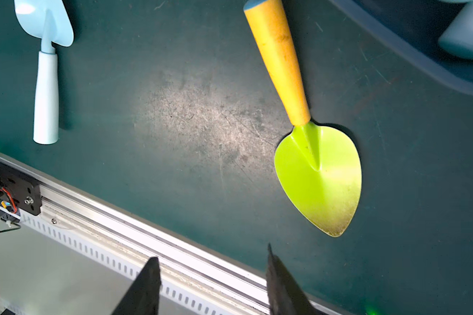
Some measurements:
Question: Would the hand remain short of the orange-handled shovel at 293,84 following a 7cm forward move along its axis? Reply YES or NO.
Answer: YES

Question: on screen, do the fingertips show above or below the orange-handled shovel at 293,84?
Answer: below

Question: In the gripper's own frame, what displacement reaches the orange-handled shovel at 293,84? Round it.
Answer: 0.06m right, then 0.04m up, then 0.12m forward

